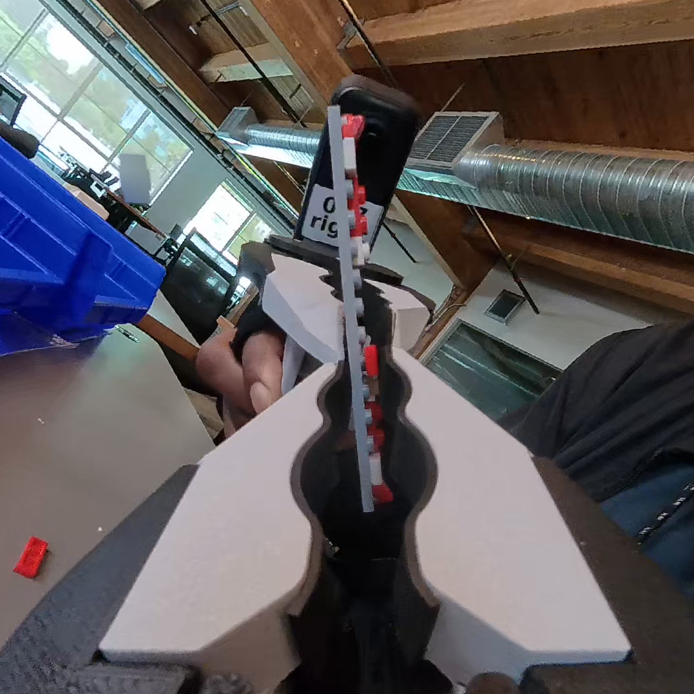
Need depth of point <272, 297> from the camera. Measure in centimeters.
19.8
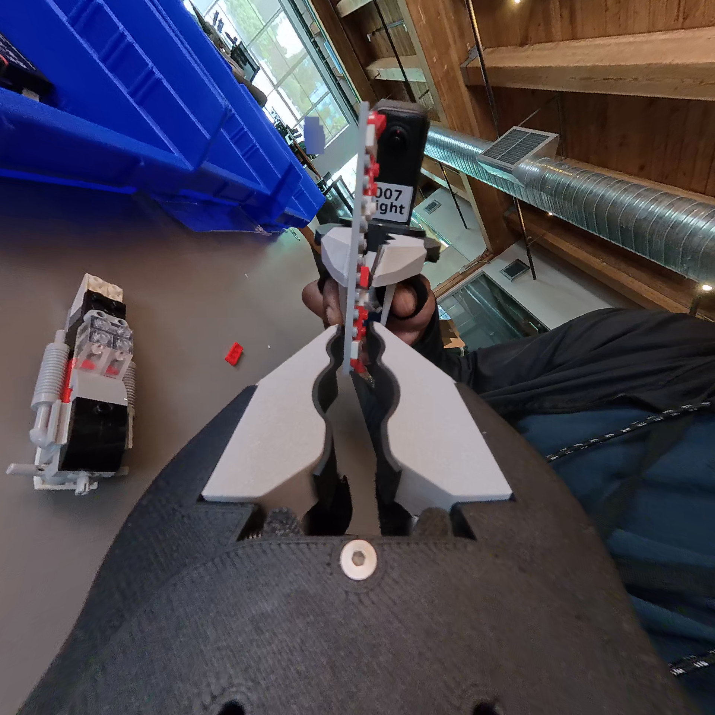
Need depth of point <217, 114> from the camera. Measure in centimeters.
22.3
